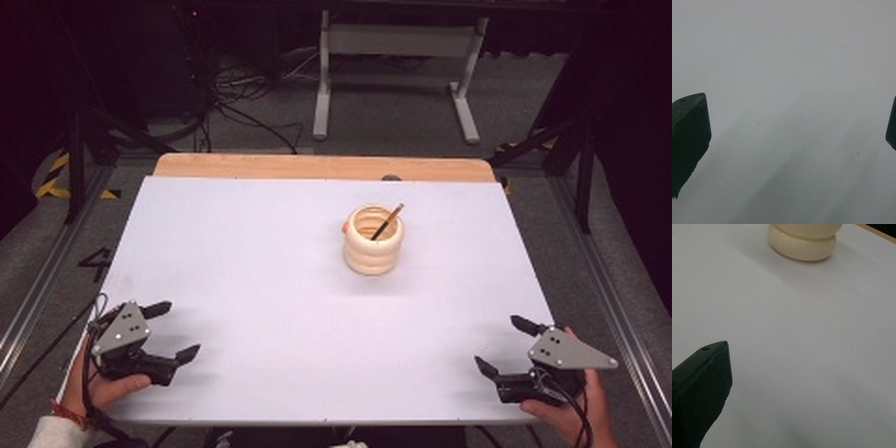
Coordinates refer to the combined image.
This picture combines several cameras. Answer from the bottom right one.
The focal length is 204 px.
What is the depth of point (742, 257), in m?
0.266
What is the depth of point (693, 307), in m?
0.190
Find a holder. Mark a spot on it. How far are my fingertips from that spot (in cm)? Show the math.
Where the fingertips would meet: pixel (818, 347), depth ≈ 11.2 cm
Holder: pixel (803, 242), depth ≈ 26.6 cm
Forward = object depth - fingertip depth = 26.6 - 11.2 = 15.4 cm
Right of the fingertips ≈ -0.8 cm
Down from the fingertips ≈ -13.0 cm
Total distance = sqrt(forward^2 + right^2 + down^2) = sqrt(15.4^2 + (-0.8)^2 + (-13.0)^2) = 20.2 cm
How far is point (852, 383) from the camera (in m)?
0.170
